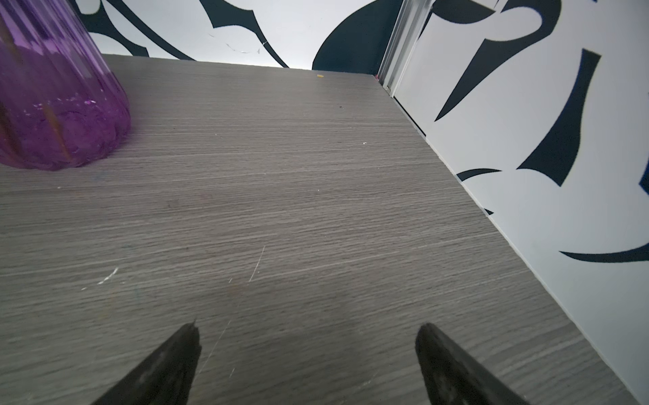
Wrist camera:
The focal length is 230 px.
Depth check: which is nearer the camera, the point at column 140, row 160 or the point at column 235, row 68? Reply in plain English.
From the camera's viewpoint, the closer of the point at column 140, row 160 and the point at column 235, row 68 is the point at column 140, row 160.
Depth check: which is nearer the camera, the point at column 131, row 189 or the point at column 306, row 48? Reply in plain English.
From the camera's viewpoint, the closer of the point at column 131, row 189 and the point at column 306, row 48 is the point at column 131, row 189.
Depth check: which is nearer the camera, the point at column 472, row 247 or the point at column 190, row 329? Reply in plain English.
From the camera's viewpoint, the closer of the point at column 472, row 247 and the point at column 190, row 329 is the point at column 190, row 329.
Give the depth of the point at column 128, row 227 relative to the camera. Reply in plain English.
The point at column 128, row 227 lies at roughly 17.1 centimetres from the camera.
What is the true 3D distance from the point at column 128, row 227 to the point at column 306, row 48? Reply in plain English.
Straight-line distance, the point at column 128, row 227 to the point at column 306, row 48: 38.7 centimetres.
